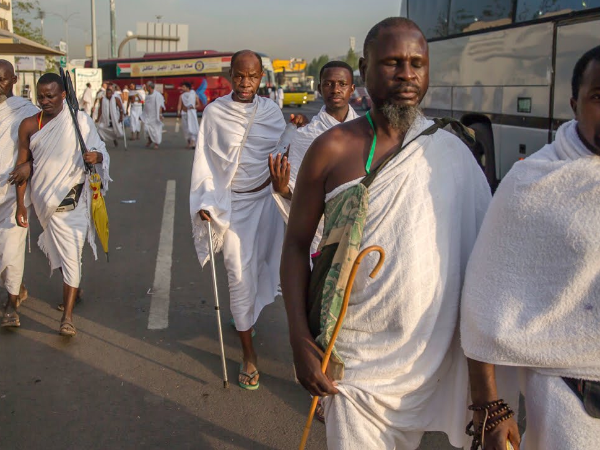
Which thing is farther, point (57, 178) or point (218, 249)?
point (57, 178)

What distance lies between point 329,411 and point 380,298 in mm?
457

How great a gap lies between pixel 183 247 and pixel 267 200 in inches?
130

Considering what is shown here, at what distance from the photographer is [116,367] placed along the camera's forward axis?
15.1 ft

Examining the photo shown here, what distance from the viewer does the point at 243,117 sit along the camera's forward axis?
179 inches

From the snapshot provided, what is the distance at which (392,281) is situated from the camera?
2042 millimetres

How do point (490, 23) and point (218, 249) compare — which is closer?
point (218, 249)

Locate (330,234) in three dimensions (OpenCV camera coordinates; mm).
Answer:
(100, 33, 2166)

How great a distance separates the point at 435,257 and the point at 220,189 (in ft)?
8.76

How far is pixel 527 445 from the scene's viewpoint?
206 cm

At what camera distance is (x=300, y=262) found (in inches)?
92.3

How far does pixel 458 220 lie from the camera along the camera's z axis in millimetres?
2145

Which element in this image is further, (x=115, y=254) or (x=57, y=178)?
(x=115, y=254)

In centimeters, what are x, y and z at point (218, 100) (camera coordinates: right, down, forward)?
(-57, -87, 462)

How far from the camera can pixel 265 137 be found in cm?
463

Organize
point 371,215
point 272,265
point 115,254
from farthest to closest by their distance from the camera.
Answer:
point 115,254
point 272,265
point 371,215

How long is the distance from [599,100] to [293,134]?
2.89 meters

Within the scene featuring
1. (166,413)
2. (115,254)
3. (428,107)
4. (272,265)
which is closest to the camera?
(166,413)

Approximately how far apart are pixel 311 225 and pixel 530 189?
78 centimetres

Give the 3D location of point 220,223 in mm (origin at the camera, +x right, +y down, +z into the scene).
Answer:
(-532, -12, 4404)

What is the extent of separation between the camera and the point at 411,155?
213cm

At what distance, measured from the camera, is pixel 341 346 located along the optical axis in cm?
219

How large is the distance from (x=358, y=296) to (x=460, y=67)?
32.5ft
